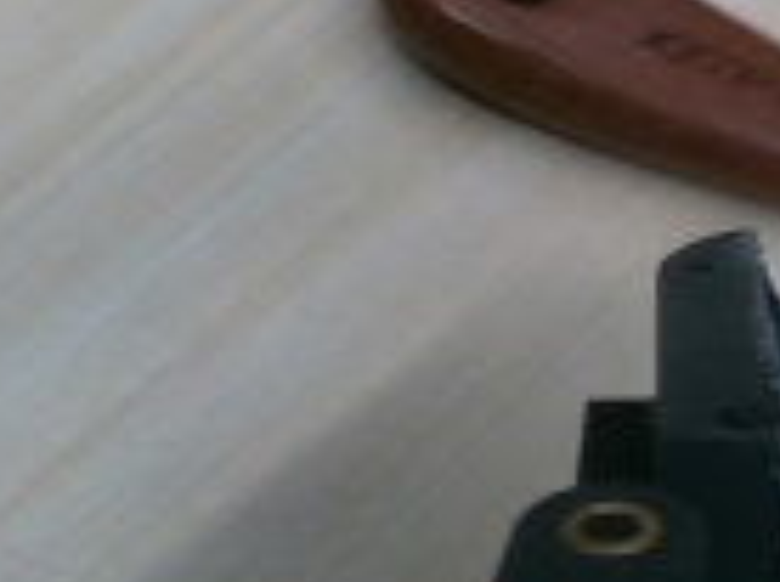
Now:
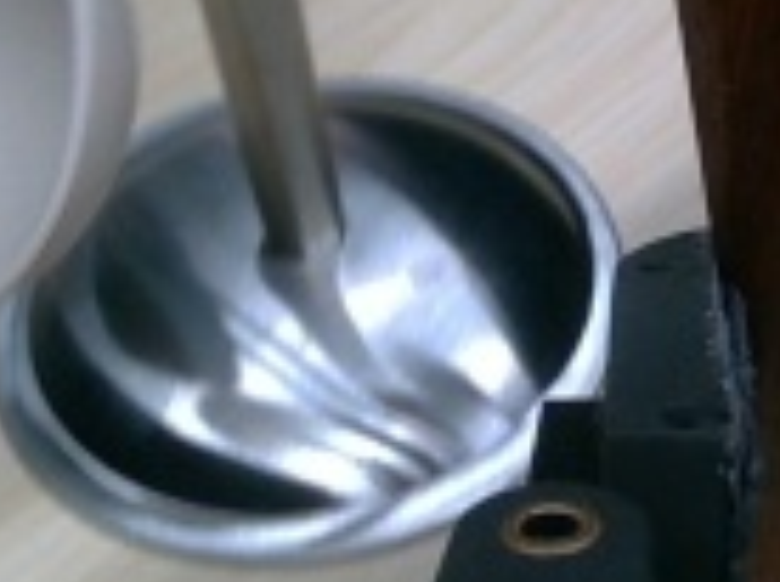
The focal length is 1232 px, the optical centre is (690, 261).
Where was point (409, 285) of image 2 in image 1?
out of view
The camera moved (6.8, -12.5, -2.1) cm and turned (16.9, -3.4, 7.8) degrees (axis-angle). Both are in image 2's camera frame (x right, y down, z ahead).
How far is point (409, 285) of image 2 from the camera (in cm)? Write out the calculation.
In image 1: out of view, so can't triangulate
Depth ≈ 29.8 cm
